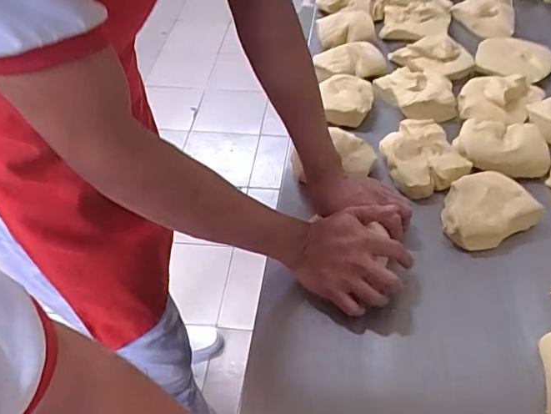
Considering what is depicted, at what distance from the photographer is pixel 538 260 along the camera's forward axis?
61.7 cm

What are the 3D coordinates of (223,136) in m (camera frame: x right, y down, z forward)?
(-0.231, -0.316, 2.259)

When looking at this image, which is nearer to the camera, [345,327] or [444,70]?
[345,327]

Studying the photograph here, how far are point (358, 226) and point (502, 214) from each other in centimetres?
19.7

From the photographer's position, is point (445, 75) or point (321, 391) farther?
point (445, 75)

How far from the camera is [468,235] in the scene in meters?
0.628

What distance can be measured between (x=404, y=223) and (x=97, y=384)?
44.1 cm

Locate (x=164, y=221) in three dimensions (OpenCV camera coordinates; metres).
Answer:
(-0.113, 0.015, 0.513)

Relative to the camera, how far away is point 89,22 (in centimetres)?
37.3

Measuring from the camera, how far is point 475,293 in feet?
1.964

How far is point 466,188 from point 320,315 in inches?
10.33

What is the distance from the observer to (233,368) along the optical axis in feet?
4.705

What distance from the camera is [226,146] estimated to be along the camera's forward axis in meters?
2.082

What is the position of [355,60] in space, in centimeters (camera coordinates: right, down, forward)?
(14.5, -26.4, 90.6)

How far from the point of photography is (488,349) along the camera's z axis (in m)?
0.558

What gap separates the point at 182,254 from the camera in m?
1.755

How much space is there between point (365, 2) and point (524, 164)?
0.554 m

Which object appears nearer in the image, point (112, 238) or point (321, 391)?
point (321, 391)

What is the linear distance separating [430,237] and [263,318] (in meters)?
0.247

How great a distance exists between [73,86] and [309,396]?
1.256 ft

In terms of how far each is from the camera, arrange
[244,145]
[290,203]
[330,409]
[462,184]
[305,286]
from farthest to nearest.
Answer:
[244,145]
[290,203]
[462,184]
[305,286]
[330,409]

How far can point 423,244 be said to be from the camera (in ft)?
2.127

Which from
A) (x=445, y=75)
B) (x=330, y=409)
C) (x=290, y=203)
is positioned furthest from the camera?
(x=445, y=75)
